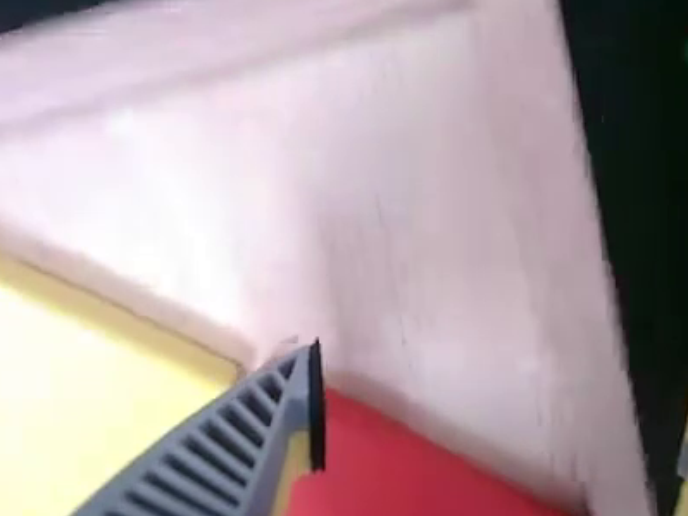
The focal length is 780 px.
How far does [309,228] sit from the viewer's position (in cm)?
12.0

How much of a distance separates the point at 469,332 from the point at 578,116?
3.7 cm

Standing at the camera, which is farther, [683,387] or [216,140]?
[683,387]

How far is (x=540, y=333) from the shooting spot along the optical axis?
0.126 m

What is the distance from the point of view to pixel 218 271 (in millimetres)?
122

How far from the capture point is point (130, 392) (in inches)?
4.82

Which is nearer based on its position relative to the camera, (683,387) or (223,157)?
(223,157)

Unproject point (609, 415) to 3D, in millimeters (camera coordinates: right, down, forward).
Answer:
(45, 26, 132)

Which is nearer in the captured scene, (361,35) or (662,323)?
(361,35)

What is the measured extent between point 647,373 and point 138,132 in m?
0.092

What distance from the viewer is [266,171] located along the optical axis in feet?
0.382

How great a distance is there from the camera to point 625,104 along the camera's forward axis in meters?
0.117

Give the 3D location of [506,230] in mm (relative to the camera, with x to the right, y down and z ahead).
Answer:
(25, -4, 120)

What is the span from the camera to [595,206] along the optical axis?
0.395 feet

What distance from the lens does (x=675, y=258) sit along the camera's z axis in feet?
0.414

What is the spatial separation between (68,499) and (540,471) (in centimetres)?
8.0

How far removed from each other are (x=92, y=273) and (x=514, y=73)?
0.229 ft

